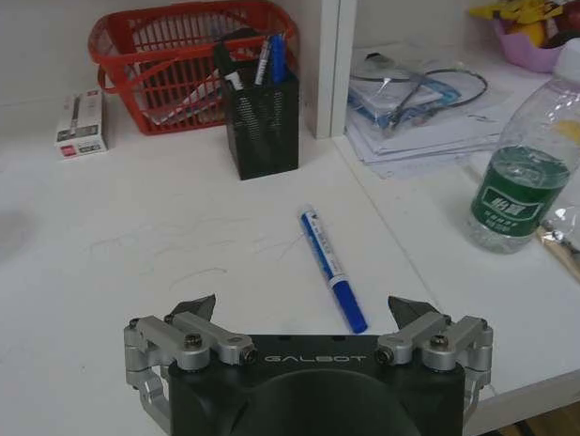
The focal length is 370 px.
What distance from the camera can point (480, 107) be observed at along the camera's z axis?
20.32 inches

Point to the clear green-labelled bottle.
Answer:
(523, 170)

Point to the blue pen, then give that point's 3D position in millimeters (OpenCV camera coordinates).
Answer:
[332,268], at (37, 44, 321)

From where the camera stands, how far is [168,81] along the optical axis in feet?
1.449

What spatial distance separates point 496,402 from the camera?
0.266 metres

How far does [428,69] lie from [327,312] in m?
0.454

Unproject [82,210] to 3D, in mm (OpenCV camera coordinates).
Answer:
(-229, -9, 398)

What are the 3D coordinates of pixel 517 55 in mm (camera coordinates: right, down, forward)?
(384, -274, 620)

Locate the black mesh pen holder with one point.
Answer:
(261, 116)

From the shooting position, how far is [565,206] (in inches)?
14.93

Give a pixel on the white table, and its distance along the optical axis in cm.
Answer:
(140, 272), 33.6 cm

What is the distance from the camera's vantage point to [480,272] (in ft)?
1.100

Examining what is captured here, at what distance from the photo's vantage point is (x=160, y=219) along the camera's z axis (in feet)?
1.264

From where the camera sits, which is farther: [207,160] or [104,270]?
[207,160]

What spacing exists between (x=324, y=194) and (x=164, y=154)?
21.5 cm

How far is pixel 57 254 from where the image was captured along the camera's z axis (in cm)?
35.3

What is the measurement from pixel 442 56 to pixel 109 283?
64.3 cm

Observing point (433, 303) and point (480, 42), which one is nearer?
point (433, 303)

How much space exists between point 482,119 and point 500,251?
0.749 feet

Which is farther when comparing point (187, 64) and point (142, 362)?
point (187, 64)

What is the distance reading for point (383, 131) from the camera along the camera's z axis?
466 millimetres
